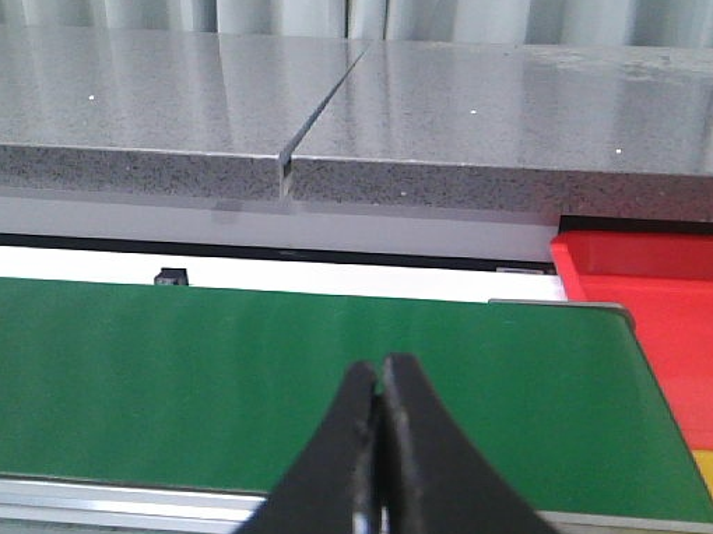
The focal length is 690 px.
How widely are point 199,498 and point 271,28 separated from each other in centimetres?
98.3

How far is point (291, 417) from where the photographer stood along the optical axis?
0.993 ft

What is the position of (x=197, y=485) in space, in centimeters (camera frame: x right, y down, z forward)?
(-6.0, 8.2, 27.0)

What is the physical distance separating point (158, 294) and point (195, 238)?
8.19 inches

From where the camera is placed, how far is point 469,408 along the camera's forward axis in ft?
1.008

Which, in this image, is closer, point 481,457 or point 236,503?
point 481,457

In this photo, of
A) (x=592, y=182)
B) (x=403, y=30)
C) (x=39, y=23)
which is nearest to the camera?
(x=592, y=182)

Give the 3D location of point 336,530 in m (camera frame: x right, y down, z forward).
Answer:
(-0.002, 0.026, 0.070)

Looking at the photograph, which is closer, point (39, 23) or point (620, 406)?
point (620, 406)

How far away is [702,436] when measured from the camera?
0.346 meters

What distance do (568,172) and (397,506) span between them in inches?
18.23

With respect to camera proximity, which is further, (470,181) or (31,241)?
(31,241)

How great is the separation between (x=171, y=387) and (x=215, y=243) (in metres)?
0.290

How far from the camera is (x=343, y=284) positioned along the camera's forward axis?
1.808 feet

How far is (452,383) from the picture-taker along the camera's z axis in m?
0.324

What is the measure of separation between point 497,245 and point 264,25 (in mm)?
724

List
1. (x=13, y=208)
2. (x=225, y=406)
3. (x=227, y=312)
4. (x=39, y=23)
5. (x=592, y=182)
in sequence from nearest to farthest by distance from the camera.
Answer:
(x=225, y=406) → (x=227, y=312) → (x=592, y=182) → (x=13, y=208) → (x=39, y=23)

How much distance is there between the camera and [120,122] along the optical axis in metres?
0.618

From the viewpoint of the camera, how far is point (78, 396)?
1.039 ft

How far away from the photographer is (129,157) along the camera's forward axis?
0.551 m

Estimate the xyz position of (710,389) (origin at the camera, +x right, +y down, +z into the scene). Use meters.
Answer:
(0.224, 0.077, 0.439)

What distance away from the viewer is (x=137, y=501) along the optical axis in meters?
0.270

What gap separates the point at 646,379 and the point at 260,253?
0.352 m
